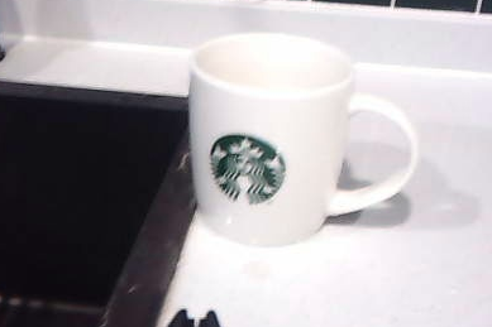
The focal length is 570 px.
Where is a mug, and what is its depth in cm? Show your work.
Location: (273, 138)
Edge pixels: (190, 140), (418, 140)
Size in the image = 418 - 190 = 228 px
Physical size ≈ 11.6 cm
Distance from the camera = focal length × physical size / size in the image = 570 × 11.6 / 228 = 29.0 cm
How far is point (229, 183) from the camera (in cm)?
29.1
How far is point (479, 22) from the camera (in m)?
0.522
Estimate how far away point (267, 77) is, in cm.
33.1
